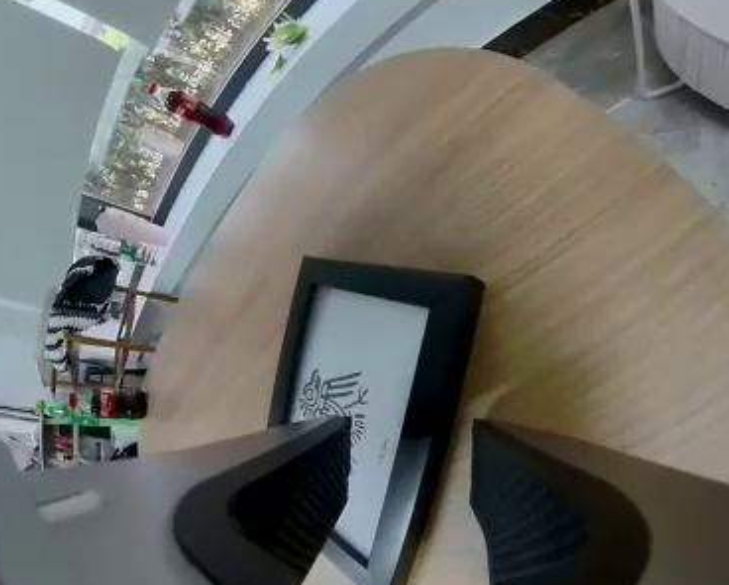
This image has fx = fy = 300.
Question: Not the pixel distance, the real one: how far is point [407, 14] from point [535, 326] in centimetres? Roughly is fine.
Answer: 72

Question: Work out how far point [365, 302] is from the camera's viewpoint. (Unit: centimetres) Roughly is fine.
Answer: 15

Question: Out of point [527, 361] and point [591, 38], which one is the farther away?
Answer: point [591, 38]

Question: Estimate the real-world distance between point [365, 302] and point [527, 361]. (Unit: centimetres) Roughly is fine.
Answer: 8

